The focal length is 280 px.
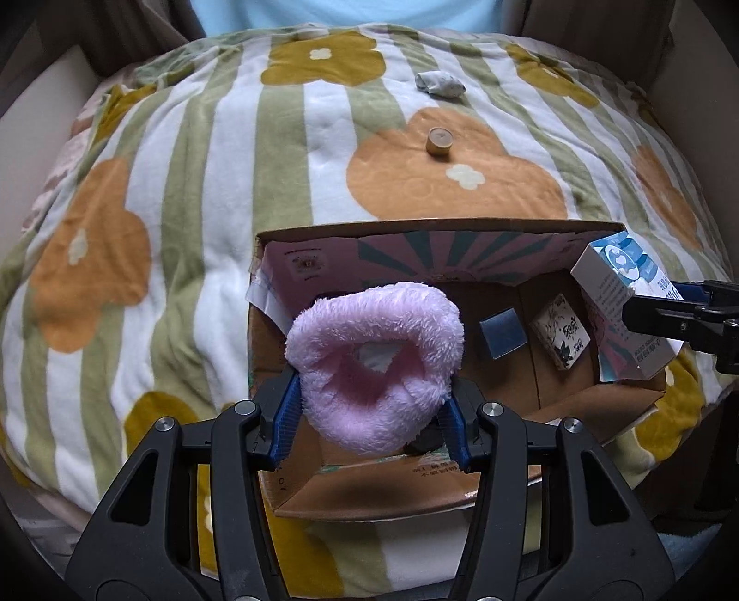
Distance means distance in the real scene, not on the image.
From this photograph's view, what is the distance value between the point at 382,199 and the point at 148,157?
0.343 meters

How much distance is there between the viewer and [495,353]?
0.211 metres

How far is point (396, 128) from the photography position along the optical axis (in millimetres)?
351

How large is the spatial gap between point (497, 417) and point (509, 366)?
19.2cm

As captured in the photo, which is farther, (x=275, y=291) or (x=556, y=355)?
(x=556, y=355)

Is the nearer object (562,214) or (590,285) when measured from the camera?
(590,285)

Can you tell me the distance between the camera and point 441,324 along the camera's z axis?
3.36 inches

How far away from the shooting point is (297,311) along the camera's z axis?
0.727 ft

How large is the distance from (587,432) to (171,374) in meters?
0.326

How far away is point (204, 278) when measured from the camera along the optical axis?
0.937ft

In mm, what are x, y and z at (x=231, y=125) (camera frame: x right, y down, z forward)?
(-198, -224, 326)

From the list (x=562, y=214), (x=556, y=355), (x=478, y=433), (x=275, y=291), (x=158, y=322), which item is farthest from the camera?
(x=562, y=214)

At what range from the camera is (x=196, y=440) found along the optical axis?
62mm

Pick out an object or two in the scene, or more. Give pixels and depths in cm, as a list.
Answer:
- balled patterned cloth (439, 84): 37.1 cm
- small blue-grey cube (503, 332): 21.6 cm
- pink fluffy scrunchie (377, 354): 23.6 cm
- open cardboard box (433, 227): 17.9 cm
- small round wooden cap (439, 140): 32.5 cm
- little black-and-white printed box (560, 331): 22.6 cm

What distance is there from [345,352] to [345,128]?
34.5 centimetres

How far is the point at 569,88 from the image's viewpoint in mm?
440

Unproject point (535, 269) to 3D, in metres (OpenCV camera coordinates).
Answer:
(0.158, -0.013, 0.241)

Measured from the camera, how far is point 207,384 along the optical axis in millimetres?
233
